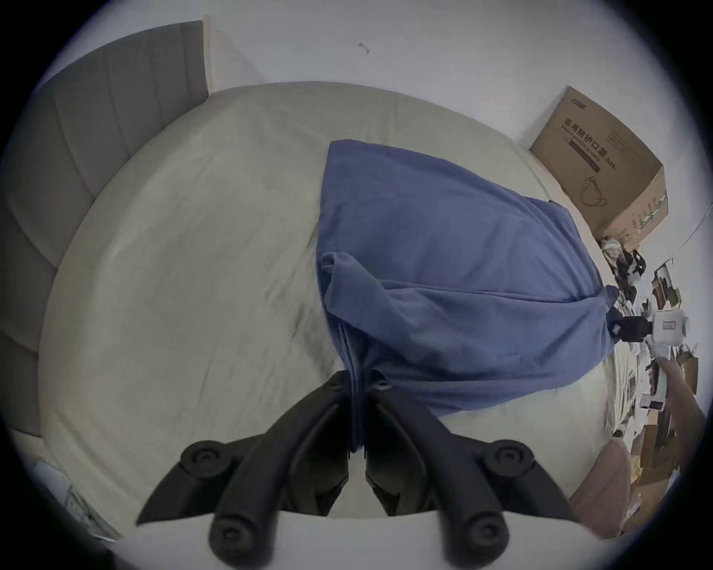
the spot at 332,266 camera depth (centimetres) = 17
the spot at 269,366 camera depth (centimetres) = 13
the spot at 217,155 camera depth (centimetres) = 23
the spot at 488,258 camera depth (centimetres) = 21
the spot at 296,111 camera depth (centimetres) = 33
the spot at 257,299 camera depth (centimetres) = 15
